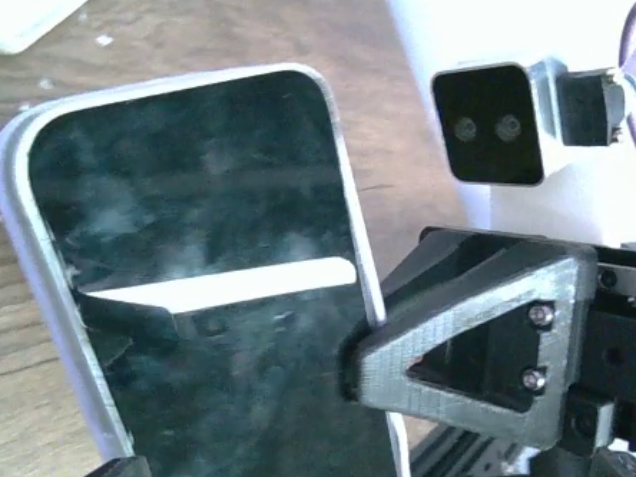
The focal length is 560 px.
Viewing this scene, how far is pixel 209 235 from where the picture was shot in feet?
0.413

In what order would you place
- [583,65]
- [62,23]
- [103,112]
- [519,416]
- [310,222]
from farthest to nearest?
1. [583,65]
2. [62,23]
3. [519,416]
4. [310,222]
5. [103,112]

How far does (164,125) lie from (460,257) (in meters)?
0.111

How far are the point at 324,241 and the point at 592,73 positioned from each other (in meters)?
0.103

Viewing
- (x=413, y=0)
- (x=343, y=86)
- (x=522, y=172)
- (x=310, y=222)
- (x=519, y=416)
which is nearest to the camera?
(x=310, y=222)

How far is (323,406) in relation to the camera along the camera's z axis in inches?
5.64

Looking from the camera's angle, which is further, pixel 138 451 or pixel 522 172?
pixel 522 172

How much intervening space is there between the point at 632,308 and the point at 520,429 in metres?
0.053

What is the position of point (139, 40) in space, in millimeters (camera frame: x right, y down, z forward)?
(-125, -139, 420)

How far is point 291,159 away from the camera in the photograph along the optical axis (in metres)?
0.135

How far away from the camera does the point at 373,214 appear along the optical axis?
1.901ft

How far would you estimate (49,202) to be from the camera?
110 mm

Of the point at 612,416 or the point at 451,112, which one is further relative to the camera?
the point at 451,112

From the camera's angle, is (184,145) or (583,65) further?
(583,65)

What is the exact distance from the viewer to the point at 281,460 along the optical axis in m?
0.138

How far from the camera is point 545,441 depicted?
0.170 metres

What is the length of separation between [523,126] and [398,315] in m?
0.077

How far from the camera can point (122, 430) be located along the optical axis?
0.384 ft

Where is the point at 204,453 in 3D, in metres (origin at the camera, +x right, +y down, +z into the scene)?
(-0.026, 0.049, 0.126)

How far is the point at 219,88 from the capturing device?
0.410 ft

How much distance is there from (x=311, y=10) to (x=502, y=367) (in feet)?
1.756

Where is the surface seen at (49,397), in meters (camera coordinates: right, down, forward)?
(-0.135, 0.081, 0.288)

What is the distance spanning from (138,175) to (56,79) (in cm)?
28.1
